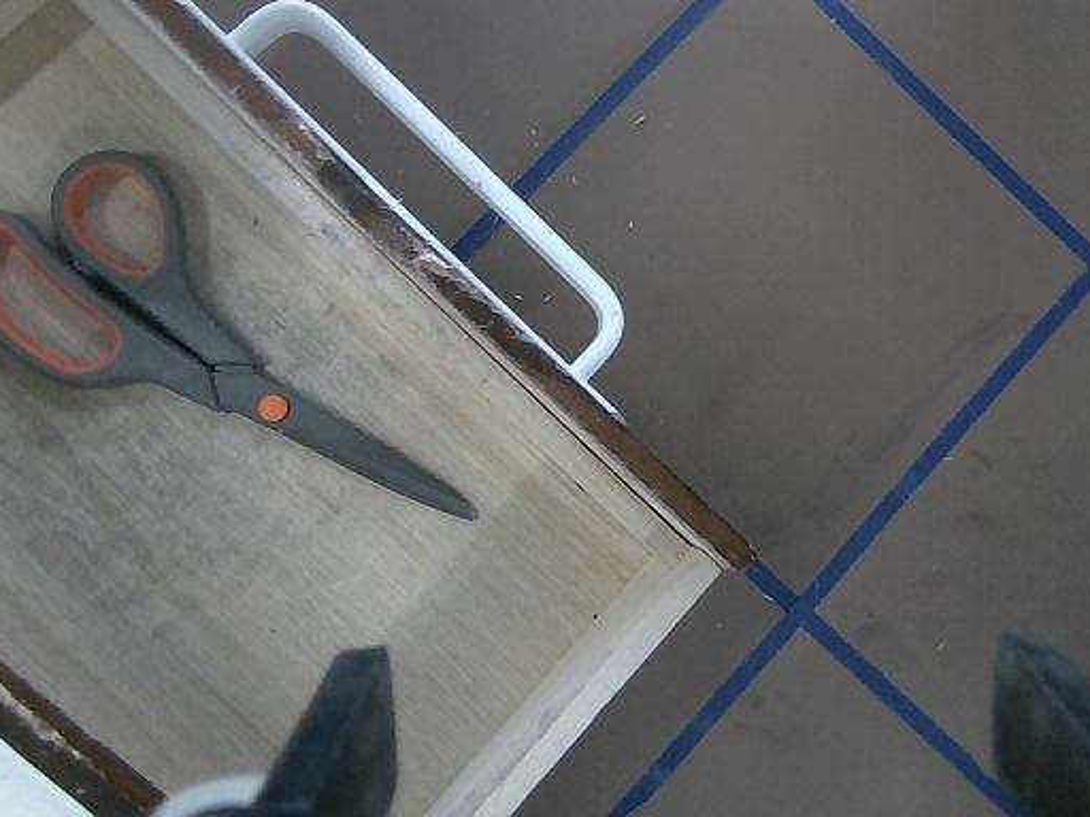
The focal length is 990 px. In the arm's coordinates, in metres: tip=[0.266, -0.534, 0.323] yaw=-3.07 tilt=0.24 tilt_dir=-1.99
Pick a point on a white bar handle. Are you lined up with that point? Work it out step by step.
White bar handle: at (284, 18)
Going straight down, the gripper lands at: (589, 529)
Gap right in the image ≈ -0.103 m
Gap up in the image ≈ 0.174 m
Image right, in the arm's axes = (cos(yaw), sin(yaw)) = (cos(-3.07), sin(-3.07)) = (-0.997, -0.072)
Image up, in the arm's axes = (-sin(yaw), cos(yaw)) = (0.072, -0.997)
Move = gap right × image right + gap up × image up = -0.103 × (-0.997, -0.072) + 0.174 × (0.072, -0.997) = (0.115, -0.166) m
New position = tip + move = (0.266, -0.534) + (0.115, -0.166) = (0.381, -0.700) m
Length of the move = √(0.115² + (-0.166)²) = 0.202 m
Lined up (within 0.02 m)? 0.202 ≥ 0.02, so no
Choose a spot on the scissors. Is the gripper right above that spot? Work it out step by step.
Scissors: at (113, 315)
Going straight down, the gripper lands at: (589, 529)
Gap right in the image ≈ -0.164 m
Gap up in the image ≈ 0.078 m
Image right, in the arm's axes = (cos(yaw), sin(yaw)) = (cos(-3.07), sin(-3.07)) = (-0.997, -0.072)
Image up, in the arm's axes = (-sin(yaw), cos(yaw)) = (0.072, -0.997)
Move = gap right × image right + gap up × image up = -0.164 × (-0.997, -0.072) + 0.078 × (0.072, -0.997) = (0.169, -0.066) m
New position = tip + move = (0.266, -0.534) + (0.169, -0.066) = (0.435, -0.600) m
Length of the move = √(0.169² + (-0.066)²) = 0.181 m
Lined up (within 0.02 m)? 0.181 ≥ 0.02, so no
